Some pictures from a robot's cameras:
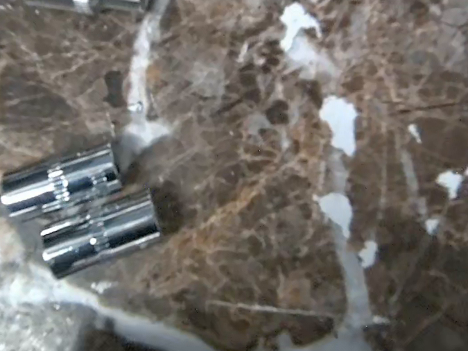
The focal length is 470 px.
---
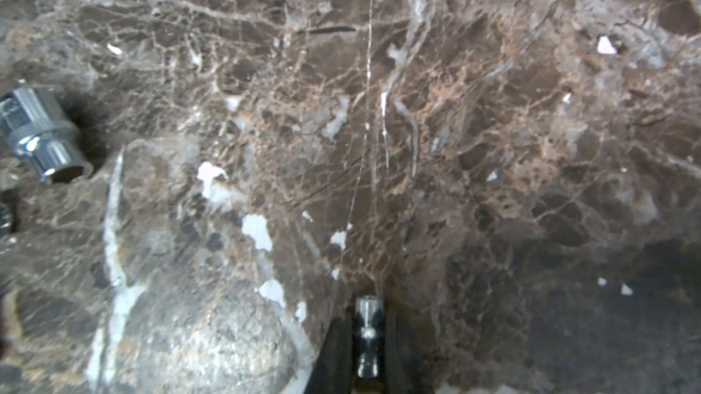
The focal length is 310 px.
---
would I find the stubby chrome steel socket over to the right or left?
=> left
